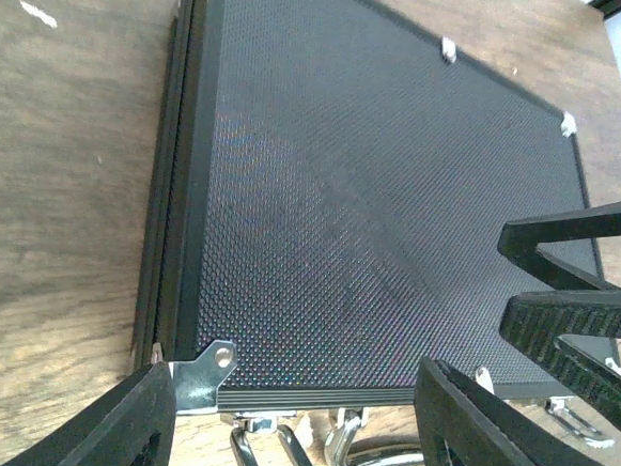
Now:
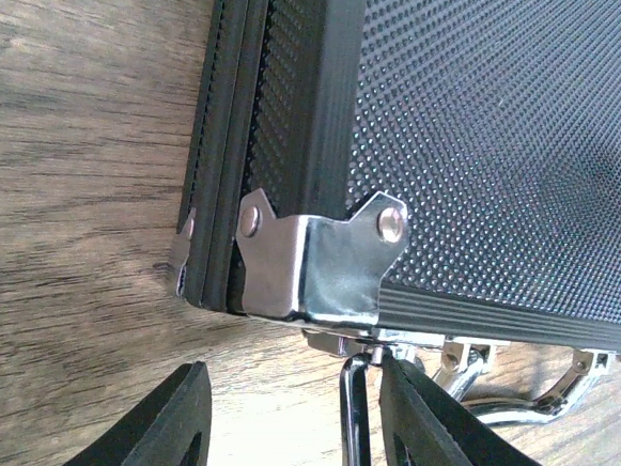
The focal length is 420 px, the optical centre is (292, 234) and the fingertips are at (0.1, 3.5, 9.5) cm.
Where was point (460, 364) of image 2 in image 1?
[338, 422]
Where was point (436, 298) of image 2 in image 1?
[262, 391]
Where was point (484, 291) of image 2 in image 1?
[299, 382]
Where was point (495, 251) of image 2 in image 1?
[306, 357]
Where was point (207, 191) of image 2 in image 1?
[139, 335]
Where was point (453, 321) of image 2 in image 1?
[276, 402]
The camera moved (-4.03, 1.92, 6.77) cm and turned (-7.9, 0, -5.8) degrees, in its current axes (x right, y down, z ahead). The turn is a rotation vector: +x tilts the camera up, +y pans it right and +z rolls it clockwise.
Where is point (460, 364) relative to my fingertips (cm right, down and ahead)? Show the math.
Same point in image 1: (338, 422)
Lens distortion: small
Corrected for the turn = (338, 422) rotated by (7.9, 0, 5.8) degrees = (320, 360)
Parallax in x = 320 − 460 = -140 px
Pixels from centre = 320 − 292 = 28 px
Depth = (focal length × move right − pixels from centre × move ahead) ÷ parallax = (420 × (-4.03) − 28 × 6.77) ÷ (-140) = (-1692.6 − 189.56) ÷ (-140) = -1882.16 ÷ (-140) = 13.4 cm
Right of the camera = (x − centre x) × depth ÷ focal length = (460 − 292) × 13.4 ÷ 420 = 5.4 cm
Down from the camera = (y − centre y) × depth ÷ focal length = (364 − 234) × 13.4 ÷ 420 = 4.1 cm
From the fingertips = (right, down, depth) − fingertips = (5.4, 4.1, 13.4) − (0.1, 3.5, 9.5) = (5.3, 0.6, 3.9) cm
Would closing now pinch that exact spot? no
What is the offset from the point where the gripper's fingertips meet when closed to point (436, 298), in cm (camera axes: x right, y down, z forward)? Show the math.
Same point in image 1: (262, 391)
Lens distortion: small
Corrected for the turn = (262, 391) rotated by (7.9, 0, 5.8) degrees = (251, 324)
Parallax in x = 251 − 436 = -185 px
Pixels from centre = 251 − 292 = -41 px
Depth = (focal length × move right − pixels from centre × move ahead) ÷ parallax = (420 × (-4.03) − (-41) × 6.77) ÷ (-185) = (-1692.6 − (-277.57)) ÷ (-185) = -1415.03 ÷ (-185) = 7.6 cm
Right of the camera = (x − centre x) × depth ÷ focal length = (436 − 292) × 7.6 ÷ 420 = 2.6 cm
Down from the camera = (y − centre y) × depth ÷ focal length = (298 − 234) × 7.6 ÷ 420 = 1.2 cm
From the fingertips = (right, down, depth) − fingertips = (2.6, 1.2, 7.6) − (0.1, 3.5, 9.5) = (2.5, -2.3, -1.9) cm
Would closing now pinch that exact spot? no
